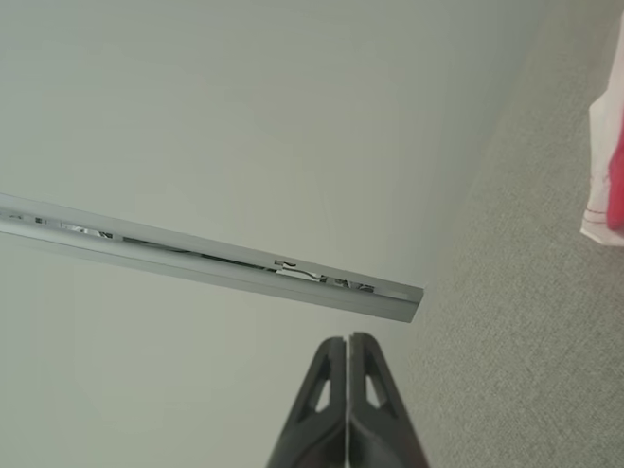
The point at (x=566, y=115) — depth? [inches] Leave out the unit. 10.5
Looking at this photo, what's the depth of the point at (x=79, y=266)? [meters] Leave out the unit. 0.738
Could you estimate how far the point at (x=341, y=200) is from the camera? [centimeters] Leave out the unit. 71.8
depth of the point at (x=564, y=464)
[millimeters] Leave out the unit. 186
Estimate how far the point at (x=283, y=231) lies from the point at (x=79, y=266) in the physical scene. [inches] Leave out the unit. 12.5
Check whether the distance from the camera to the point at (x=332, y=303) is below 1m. Yes
